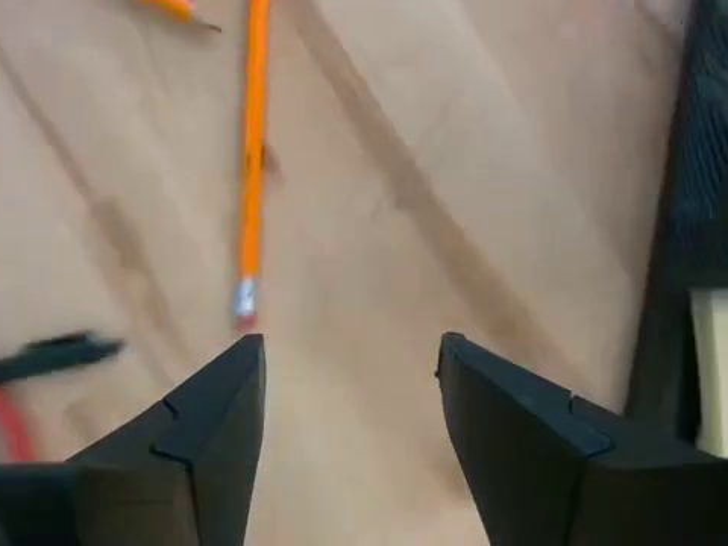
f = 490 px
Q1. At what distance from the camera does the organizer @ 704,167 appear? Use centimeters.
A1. 18.0 centimeters.

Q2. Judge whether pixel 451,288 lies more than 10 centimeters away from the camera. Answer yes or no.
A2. Yes.

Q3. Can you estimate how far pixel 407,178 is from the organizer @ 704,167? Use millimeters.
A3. 101 millimeters.

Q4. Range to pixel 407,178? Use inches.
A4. 7.5 inches.

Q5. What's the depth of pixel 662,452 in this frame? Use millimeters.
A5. 65 millimeters.

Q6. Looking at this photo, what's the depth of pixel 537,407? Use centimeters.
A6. 7.5 centimeters.

